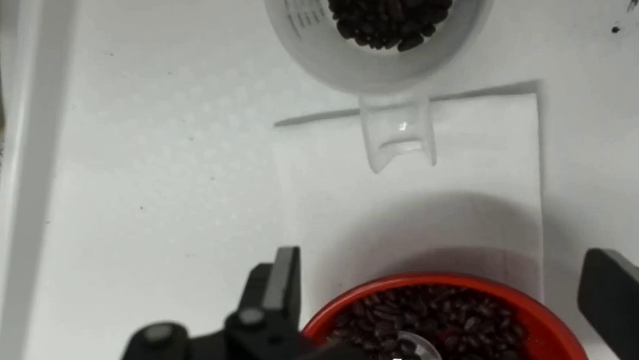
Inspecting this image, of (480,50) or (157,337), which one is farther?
(480,50)

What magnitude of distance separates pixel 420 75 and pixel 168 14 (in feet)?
0.456

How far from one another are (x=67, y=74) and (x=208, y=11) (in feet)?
0.305

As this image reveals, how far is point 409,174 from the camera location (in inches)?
11.45

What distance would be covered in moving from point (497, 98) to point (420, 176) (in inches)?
2.30

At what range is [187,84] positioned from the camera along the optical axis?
0.296m

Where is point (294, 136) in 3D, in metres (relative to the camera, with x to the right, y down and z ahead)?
(-0.014, -0.025, 0.295)

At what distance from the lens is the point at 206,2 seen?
280 mm

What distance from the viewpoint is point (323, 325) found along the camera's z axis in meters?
0.283

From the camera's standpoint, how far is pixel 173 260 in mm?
337

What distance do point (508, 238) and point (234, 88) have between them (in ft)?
0.583

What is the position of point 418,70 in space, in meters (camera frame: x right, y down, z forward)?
(0.050, -0.055, 0.260)

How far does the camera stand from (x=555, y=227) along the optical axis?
11.33 inches

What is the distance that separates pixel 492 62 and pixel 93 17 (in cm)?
21.6

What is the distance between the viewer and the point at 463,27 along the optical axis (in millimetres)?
251

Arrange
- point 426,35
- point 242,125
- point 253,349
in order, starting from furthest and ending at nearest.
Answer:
1. point 242,125
2. point 426,35
3. point 253,349

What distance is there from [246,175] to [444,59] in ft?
0.431

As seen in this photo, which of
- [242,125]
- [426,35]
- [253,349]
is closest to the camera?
[253,349]

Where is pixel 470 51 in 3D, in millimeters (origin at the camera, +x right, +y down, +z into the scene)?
(77, -66, 265)

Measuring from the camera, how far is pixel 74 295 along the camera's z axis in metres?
0.359

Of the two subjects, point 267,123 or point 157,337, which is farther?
point 267,123

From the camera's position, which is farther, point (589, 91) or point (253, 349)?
point (589, 91)

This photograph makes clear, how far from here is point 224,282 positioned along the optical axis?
0.336 metres
